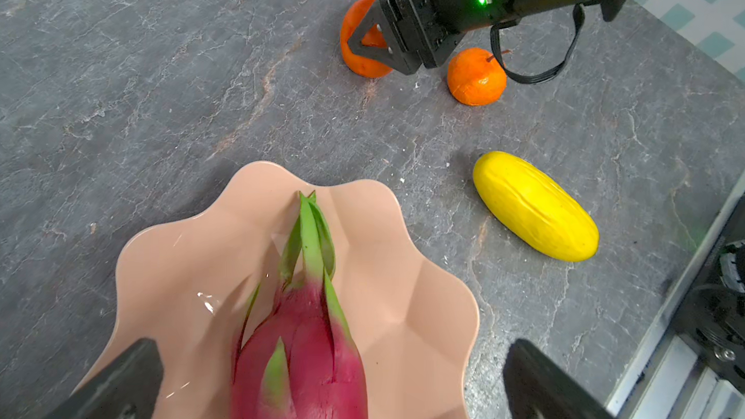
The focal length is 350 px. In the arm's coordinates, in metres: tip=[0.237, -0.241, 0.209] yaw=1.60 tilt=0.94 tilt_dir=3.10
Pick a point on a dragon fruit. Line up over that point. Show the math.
Dragon fruit: at (300, 380)
Going straight down, the gripper lands at: (306, 359)
Error right in the picture ≈ -0.003 m
Error up in the picture ≈ -0.010 m
Picture right, in the arm's axes = (cos(yaw), sin(yaw)) = (cos(1.60), sin(1.60)) = (-0.029, 1.000)
Picture up, in the arm's axes = (-sin(yaw), cos(yaw)) = (-1.000, -0.029)
Move = error right · picture right + error up · picture up = -0.003 · (-0.029, 1.000) + (-0.010) · (-1.000, -0.029) = (0.010, -0.003) m
Target = tip + move = (0.237, -0.241) + (0.010, -0.003) = (0.247, -0.244) m
Length of the move = √(0.010² + (-0.003)²) = 0.010 m
Lined up before the move (within 0.02 m)? 0.010 < 0.02, so yes
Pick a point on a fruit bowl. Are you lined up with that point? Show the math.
Fruit bowl: at (419, 293)
Going straight down, the gripper lands at: (306, 359)
Error right in the picture ≈ 0.085 m
Error up in the picture ≈ 0.040 m
Picture right, in the arm's axes = (cos(yaw), sin(yaw)) = (cos(1.60), sin(1.60)) = (-0.029, 1.000)
Picture up, in the arm's axes = (-sin(yaw), cos(yaw)) = (-1.000, -0.029)
Move = error right · picture right + error up · picture up = 0.085 · (-0.029, 1.000) + 0.040 · (-1.000, -0.029) = (-0.042, 0.084) m
Target = tip + move = (0.237, -0.241) + (-0.042, 0.084) = (0.195, -0.157) m
Length of the move = √((-0.042)² + 0.084²) = 0.094 m
Lined up (within 0.02 m)? 0.094 ≥ 0.02, so no
